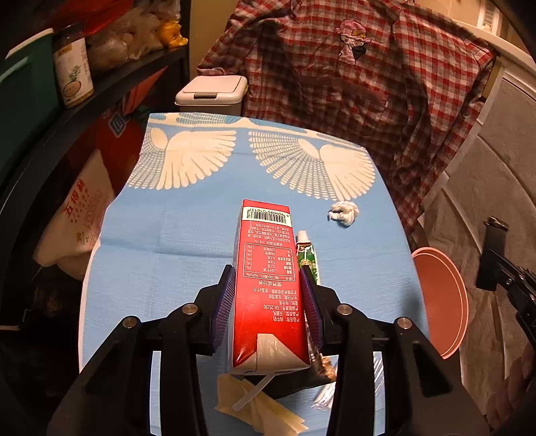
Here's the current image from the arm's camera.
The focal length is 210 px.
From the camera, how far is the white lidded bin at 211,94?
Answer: approximately 46.6 centimetres
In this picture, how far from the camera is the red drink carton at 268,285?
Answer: approximately 11.0 centimetres
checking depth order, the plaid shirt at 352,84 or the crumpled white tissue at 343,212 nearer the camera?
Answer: the crumpled white tissue
